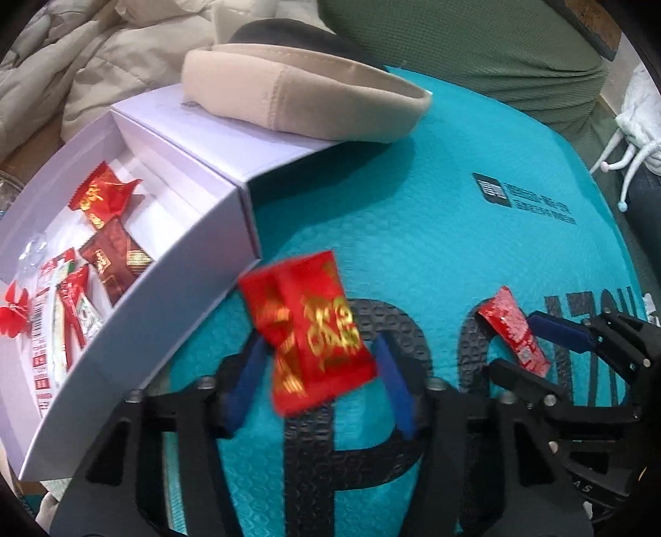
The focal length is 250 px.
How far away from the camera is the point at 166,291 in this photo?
88 mm

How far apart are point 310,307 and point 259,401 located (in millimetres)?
54

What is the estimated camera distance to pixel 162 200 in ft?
0.519

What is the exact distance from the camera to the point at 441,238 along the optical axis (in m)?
0.160

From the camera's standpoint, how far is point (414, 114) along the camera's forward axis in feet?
0.415

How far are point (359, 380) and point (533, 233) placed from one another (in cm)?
21.1

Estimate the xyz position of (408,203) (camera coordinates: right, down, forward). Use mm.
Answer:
(62, -44, 172)

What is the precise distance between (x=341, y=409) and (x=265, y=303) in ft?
0.208

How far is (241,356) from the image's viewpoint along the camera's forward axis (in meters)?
0.094

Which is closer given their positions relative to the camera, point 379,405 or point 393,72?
point 379,405

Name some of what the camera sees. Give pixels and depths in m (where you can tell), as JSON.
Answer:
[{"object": "open white box", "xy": [215, 231], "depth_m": 0.096}, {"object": "white drawstring bag", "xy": [636, 124]}, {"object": "teal mat", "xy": [434, 231], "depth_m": 0.162}]

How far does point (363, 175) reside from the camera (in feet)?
0.593

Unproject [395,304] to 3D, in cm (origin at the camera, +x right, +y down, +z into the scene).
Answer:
(4.1, 2.2, 13.6)

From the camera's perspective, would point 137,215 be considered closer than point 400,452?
No

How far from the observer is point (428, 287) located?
14.3cm

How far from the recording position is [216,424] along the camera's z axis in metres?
0.061

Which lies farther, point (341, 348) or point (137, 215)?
point (137, 215)

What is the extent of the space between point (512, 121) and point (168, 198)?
510 mm
